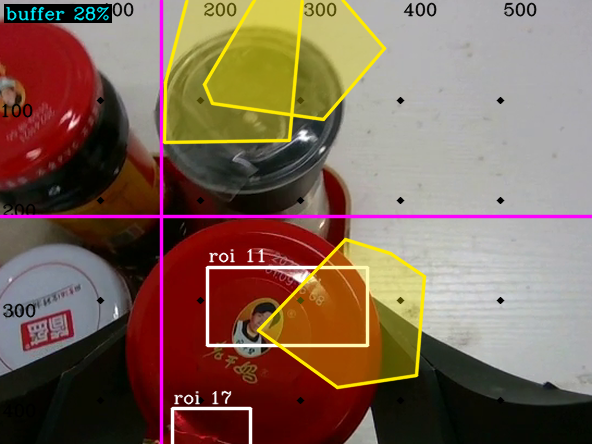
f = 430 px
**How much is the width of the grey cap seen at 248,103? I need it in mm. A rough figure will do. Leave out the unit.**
62

